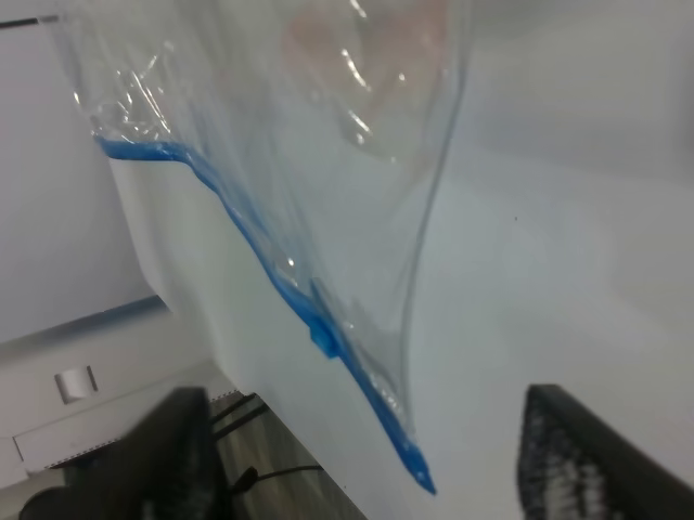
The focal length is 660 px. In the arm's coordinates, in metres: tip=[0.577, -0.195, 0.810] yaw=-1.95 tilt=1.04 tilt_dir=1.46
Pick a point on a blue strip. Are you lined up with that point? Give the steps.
Blue strip: pixel (326, 335)
Spot straight below the gripper: (665, 278)
Error right in the image ~ -0.163 m
Error up in the image ~ -0.148 m
Image right, in the arm's axes = (cos(yaw), sin(yaw)) = (cos(-1.95), sin(-1.95)) = (-0.370, -0.929)
Image up, in the arm's axes = (-sin(yaw), cos(yaw)) = (0.929, -0.370)
Move = error right * image right + error up * image up = -0.163 * (-0.370, -0.929) + (-0.148) * (0.929, -0.370) = (-0.077, 0.206) m
New position = tip + move = (0.577, -0.195) + (-0.077, 0.206) = (0.500, 0.011) m
Distance to move = sqrt((-0.077)**2 + 0.206**2) = 0.220 m
Lined up (within 0.02 m)? 0.220 >= 0.02, so no
